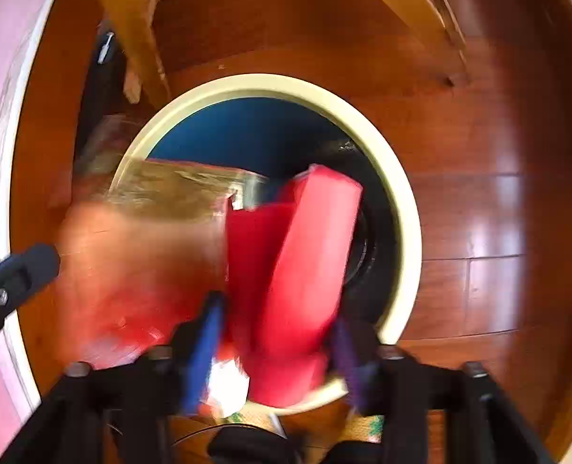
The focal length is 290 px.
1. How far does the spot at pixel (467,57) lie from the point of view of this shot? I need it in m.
0.348
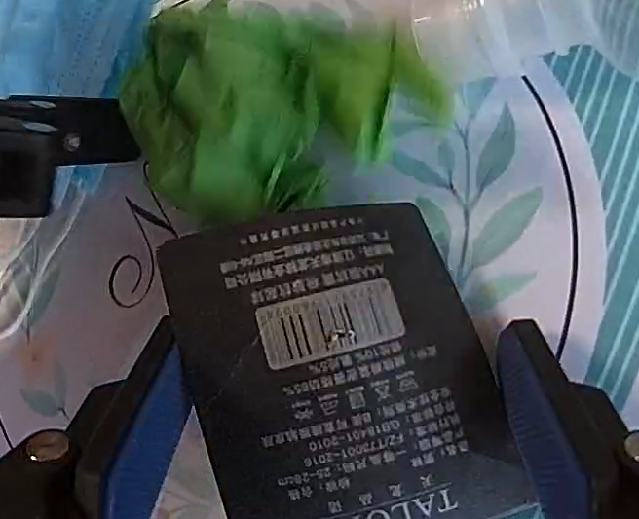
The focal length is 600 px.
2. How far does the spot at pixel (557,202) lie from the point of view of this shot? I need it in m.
0.141
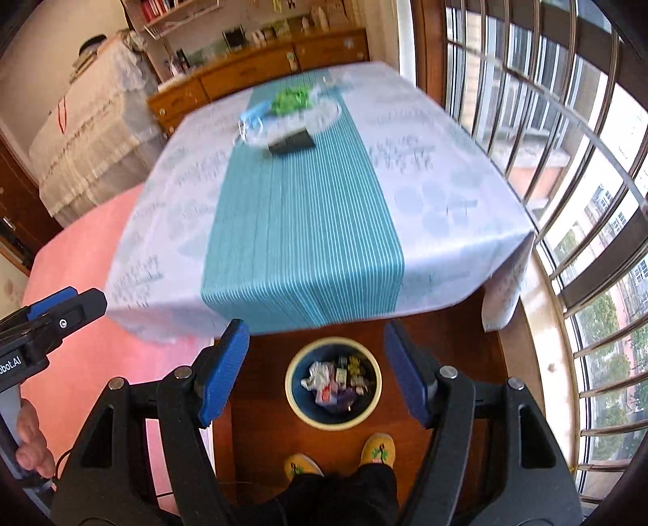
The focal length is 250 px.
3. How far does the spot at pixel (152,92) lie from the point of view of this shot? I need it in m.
1.018
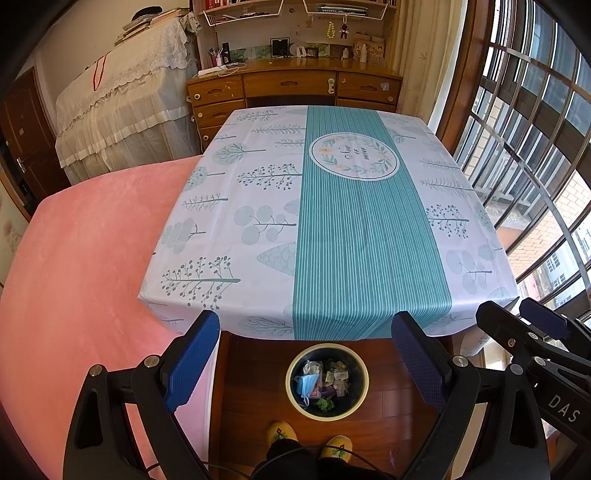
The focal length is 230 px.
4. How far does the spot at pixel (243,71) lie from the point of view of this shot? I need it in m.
0.877
